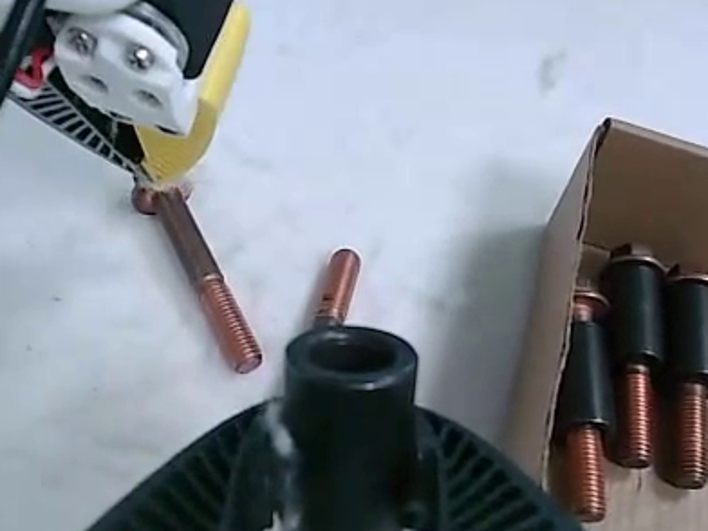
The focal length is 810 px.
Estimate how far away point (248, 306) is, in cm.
24.8
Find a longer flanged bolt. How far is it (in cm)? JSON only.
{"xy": [694, 293], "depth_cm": 25.6}
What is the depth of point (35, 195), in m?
0.26
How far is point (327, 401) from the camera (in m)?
0.11
